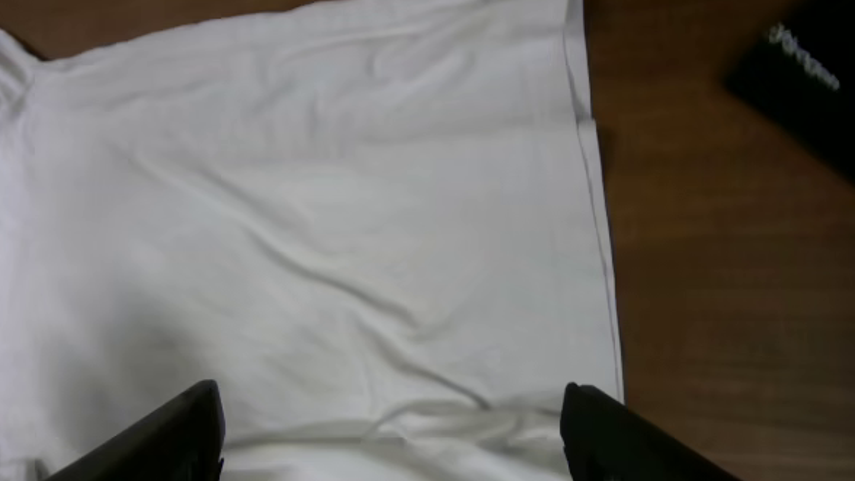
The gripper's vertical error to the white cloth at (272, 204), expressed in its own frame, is 2.2in down.
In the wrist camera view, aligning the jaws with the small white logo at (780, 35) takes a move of 8.2in to the right and 2.5in up.
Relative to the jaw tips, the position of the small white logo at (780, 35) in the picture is higher.
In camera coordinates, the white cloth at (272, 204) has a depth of 13.8in.
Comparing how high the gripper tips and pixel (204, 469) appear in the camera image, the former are higher.
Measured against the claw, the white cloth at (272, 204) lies left.
